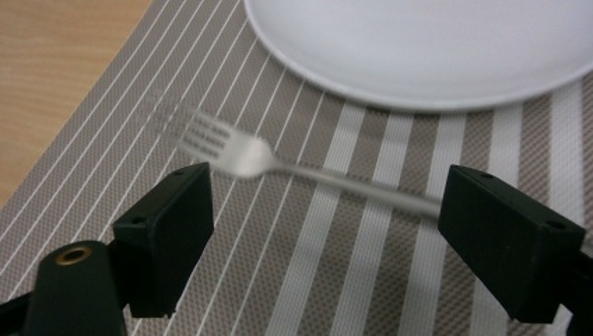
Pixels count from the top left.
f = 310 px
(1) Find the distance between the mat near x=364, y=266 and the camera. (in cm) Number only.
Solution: 11.9
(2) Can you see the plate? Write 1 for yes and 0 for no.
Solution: 1
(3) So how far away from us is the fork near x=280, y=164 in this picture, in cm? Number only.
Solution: 14.0
